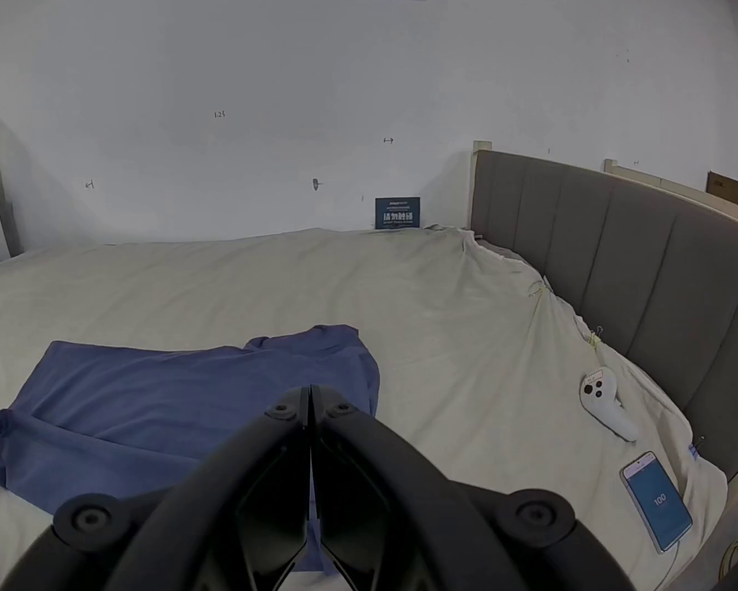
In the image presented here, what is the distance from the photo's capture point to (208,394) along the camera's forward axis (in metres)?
0.410

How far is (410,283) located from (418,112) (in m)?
0.688

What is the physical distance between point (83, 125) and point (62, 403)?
1181mm

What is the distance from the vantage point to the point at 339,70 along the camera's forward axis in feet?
2.935

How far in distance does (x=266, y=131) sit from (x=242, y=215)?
327mm

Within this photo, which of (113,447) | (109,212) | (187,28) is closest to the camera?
(113,447)

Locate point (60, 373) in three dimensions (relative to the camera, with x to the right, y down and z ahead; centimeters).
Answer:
(-53.5, 16.8, 36.5)

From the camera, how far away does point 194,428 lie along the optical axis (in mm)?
361

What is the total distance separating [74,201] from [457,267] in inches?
60.39

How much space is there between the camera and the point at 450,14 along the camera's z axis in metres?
0.833

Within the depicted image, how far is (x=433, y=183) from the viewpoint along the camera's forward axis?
1146 millimetres

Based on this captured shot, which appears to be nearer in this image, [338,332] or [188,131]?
[338,332]

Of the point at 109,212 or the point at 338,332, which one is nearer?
the point at 338,332

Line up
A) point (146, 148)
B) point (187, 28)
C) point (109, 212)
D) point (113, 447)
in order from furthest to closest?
point (109, 212) → point (146, 148) → point (187, 28) → point (113, 447)

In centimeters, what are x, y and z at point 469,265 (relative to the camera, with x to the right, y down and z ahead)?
(26.7, -7.4, 81.2)

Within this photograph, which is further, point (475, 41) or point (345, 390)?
point (475, 41)

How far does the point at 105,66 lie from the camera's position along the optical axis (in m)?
0.678

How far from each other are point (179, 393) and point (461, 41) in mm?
1363

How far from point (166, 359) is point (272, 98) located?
3.001ft

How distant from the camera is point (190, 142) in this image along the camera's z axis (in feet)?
3.003

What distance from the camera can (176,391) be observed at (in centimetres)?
40.5

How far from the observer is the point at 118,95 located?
75.5cm

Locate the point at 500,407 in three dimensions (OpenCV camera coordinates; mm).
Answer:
(192, 162, 419)
